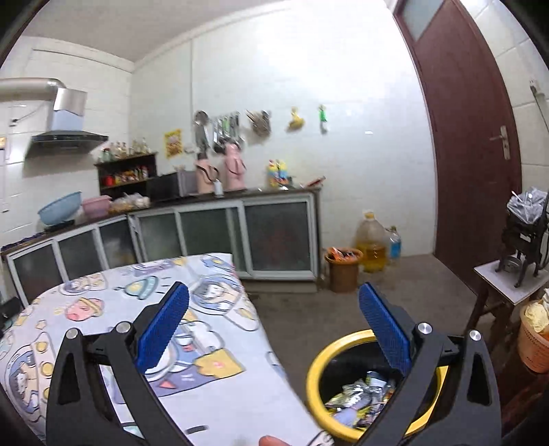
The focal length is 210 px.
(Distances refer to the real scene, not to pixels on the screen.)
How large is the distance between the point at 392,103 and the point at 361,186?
897 mm

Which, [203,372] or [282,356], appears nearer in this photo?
[203,372]

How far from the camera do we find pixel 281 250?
148.7 cm

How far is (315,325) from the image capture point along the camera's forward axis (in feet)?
3.662

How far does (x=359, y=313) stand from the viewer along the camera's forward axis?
3.784 feet

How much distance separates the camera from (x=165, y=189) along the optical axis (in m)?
1.849

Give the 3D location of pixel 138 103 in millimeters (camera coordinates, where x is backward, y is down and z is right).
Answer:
(-2109, -1658, -1889)

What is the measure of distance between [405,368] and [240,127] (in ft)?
7.009

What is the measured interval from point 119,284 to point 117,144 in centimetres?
241.4

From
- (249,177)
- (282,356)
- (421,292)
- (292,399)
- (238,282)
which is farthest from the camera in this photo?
(249,177)

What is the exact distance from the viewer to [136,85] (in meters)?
2.060

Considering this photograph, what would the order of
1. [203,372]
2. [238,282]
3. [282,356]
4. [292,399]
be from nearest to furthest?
[292,399] < [203,372] < [238,282] < [282,356]

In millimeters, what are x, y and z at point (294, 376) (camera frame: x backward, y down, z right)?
(-765, 693, 87)

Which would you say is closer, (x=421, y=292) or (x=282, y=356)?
(x=282, y=356)

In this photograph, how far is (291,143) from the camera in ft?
6.015

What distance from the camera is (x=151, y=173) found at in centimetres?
224.7

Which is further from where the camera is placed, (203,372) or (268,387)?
(203,372)

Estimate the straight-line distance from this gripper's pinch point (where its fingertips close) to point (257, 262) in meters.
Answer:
1.450

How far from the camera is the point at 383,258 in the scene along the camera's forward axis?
1.647 metres

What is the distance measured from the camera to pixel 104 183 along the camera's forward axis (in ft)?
6.277

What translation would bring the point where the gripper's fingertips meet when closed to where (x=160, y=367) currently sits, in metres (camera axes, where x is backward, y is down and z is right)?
(-0.141, 0.224, -0.207)

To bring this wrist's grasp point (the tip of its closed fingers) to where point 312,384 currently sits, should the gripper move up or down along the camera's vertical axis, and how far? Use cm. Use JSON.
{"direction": "down", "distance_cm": 24.4}

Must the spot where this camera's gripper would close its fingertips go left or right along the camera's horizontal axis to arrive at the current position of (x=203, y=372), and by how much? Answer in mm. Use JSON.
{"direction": "left", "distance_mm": 120}

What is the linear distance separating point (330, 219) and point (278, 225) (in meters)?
0.671

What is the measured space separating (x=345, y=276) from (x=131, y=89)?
3582 millimetres

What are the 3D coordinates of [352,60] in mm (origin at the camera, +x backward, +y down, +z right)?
(-1508, -1606, 767)

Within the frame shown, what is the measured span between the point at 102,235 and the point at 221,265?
1.566m
